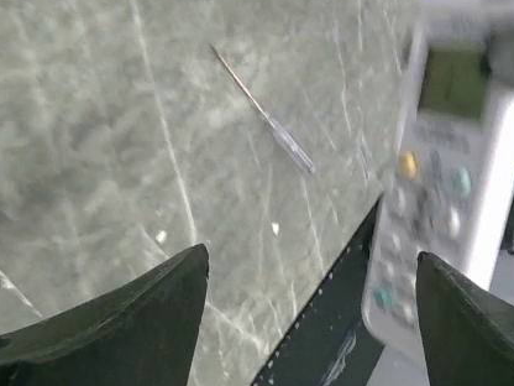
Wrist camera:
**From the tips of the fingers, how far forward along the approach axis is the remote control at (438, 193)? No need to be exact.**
3cm

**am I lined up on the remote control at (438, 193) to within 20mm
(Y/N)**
N

